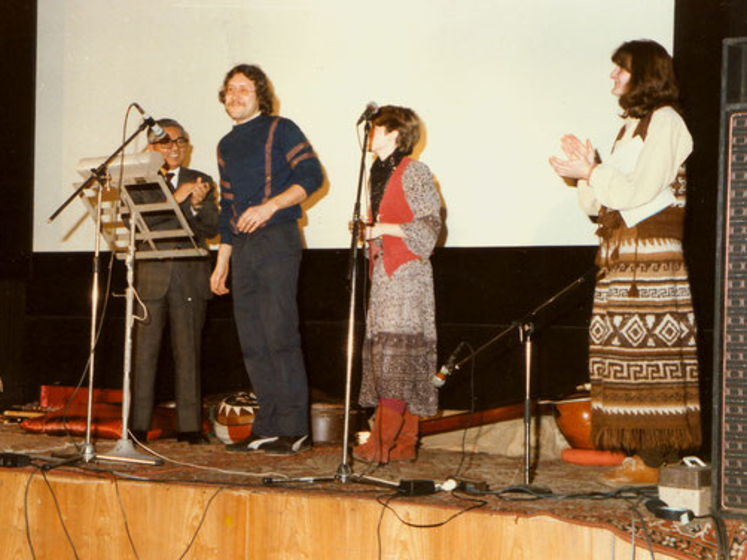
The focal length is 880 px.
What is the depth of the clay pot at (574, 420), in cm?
416.0
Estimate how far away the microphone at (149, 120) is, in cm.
324.6
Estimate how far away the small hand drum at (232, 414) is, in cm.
452.3
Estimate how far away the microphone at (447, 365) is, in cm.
307.5
